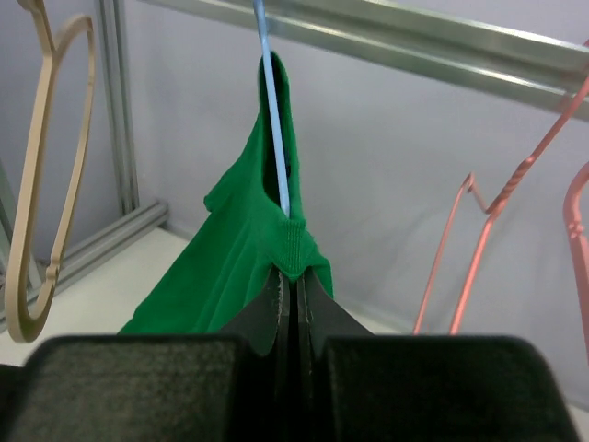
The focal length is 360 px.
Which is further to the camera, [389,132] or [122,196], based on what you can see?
[122,196]

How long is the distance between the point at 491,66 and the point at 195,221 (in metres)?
0.68

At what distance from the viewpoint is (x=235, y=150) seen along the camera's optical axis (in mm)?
643

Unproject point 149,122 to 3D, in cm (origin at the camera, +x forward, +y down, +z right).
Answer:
(67.9, -19.5, -28.2)

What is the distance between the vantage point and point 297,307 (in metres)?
0.10

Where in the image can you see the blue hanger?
[273,120]

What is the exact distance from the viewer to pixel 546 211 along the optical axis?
510 mm

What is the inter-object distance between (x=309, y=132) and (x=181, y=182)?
0.30m

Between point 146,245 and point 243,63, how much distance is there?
0.41 metres

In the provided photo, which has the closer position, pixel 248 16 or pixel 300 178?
pixel 248 16

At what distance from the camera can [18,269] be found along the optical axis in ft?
0.70

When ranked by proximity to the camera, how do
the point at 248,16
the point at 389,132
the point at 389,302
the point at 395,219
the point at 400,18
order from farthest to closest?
the point at 389,302
the point at 395,219
the point at 389,132
the point at 248,16
the point at 400,18

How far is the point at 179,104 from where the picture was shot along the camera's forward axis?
2.088 ft

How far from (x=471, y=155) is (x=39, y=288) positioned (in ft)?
2.23

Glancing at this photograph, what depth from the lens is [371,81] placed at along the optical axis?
50.3 centimetres

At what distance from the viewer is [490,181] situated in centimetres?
51.4

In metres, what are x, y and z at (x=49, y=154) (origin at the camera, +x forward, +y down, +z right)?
(0.577, -0.114, -0.403)

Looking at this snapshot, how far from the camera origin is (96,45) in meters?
0.59
